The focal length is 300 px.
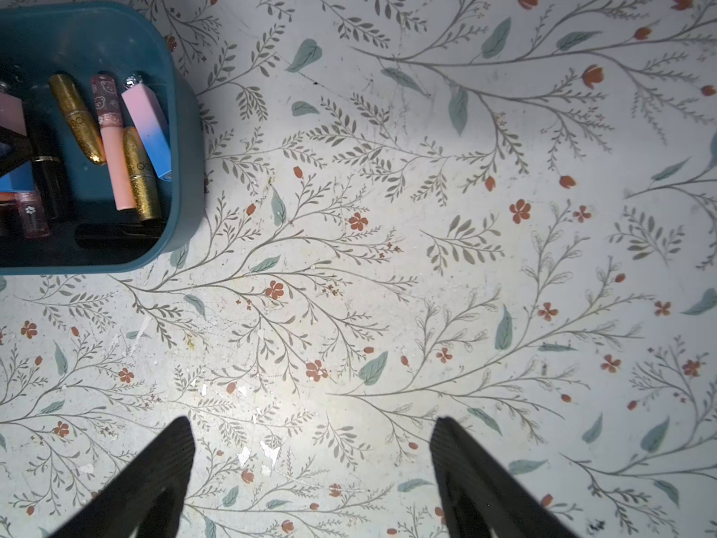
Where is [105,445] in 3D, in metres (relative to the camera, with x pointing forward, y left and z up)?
(0.262, 0.244, -0.159)

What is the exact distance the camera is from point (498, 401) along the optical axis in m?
0.276

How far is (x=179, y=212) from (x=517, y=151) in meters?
0.259

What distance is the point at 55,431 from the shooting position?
0.258 metres

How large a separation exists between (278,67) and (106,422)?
342mm

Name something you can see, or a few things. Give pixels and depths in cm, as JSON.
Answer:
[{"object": "floral table", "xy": [365, 279], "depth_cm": 26.1}]

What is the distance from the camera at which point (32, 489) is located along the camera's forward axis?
262 mm

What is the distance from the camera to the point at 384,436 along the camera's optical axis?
274 millimetres

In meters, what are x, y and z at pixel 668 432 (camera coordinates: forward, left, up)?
(0.285, -0.246, -0.123)

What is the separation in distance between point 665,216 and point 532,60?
15.2 cm

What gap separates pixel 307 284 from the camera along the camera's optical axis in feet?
0.850

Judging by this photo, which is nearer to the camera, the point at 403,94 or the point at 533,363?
the point at 403,94

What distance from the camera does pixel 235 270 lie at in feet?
0.835

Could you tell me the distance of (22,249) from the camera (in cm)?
22.4

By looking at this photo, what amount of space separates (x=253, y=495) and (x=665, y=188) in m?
0.417

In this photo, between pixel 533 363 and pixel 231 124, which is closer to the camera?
pixel 231 124

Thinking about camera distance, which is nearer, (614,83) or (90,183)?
(90,183)

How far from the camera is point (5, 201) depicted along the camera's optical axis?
21.9cm
